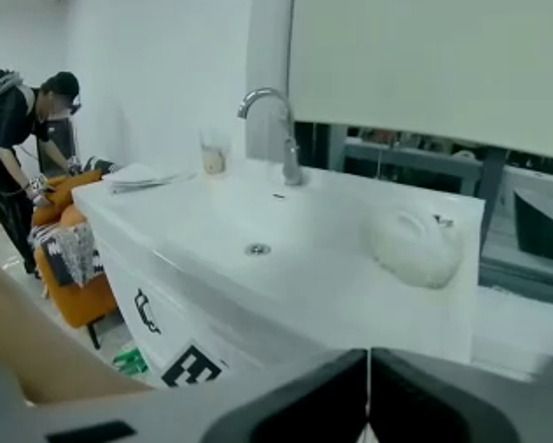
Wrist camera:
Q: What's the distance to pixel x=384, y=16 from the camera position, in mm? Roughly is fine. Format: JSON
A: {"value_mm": 638}
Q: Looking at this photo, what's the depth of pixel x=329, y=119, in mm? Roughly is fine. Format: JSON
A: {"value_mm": 880}
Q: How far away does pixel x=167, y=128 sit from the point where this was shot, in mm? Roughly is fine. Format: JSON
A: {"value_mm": 1229}
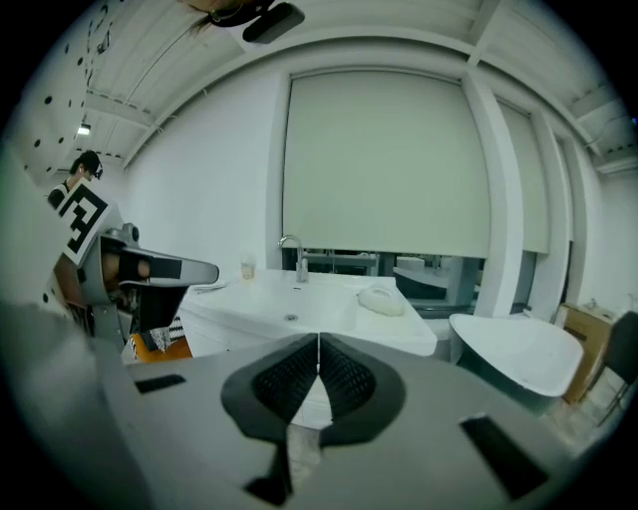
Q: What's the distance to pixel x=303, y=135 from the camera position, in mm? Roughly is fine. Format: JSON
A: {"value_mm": 953}
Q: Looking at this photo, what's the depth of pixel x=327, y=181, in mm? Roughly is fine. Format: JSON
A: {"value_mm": 964}
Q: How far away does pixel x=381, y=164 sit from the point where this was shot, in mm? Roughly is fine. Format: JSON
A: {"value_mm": 872}
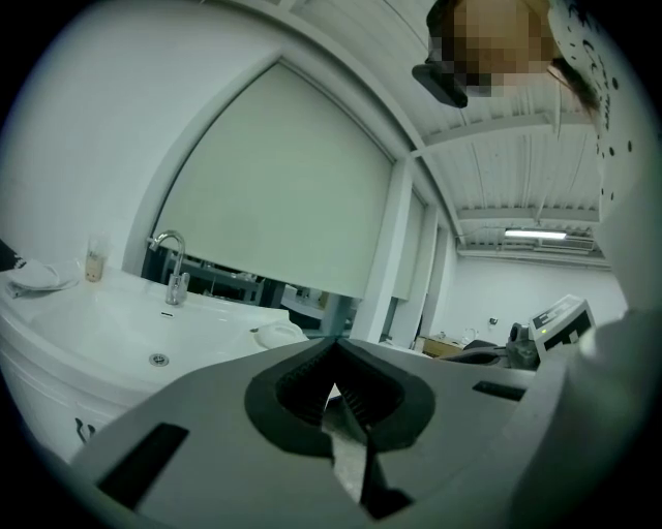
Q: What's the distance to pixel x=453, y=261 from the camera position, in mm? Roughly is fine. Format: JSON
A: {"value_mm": 3190}
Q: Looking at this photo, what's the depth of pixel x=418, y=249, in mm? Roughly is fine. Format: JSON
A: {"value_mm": 2183}
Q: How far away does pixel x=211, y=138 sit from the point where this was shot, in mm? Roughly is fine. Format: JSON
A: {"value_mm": 590}
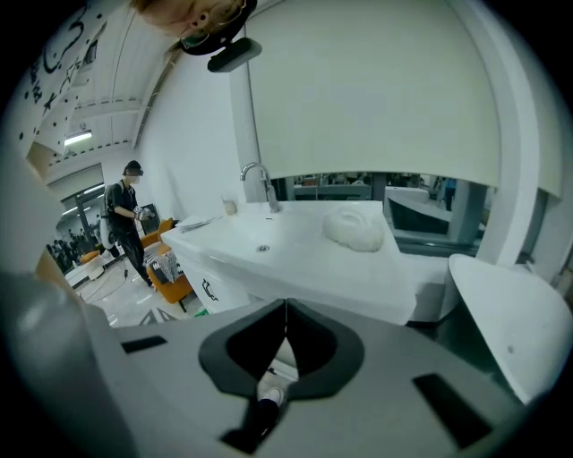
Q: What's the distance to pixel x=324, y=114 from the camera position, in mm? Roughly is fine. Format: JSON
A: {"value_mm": 600}
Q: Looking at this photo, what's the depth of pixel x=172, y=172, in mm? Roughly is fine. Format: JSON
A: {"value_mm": 1208}
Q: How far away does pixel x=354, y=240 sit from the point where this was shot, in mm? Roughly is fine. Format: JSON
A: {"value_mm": 306}
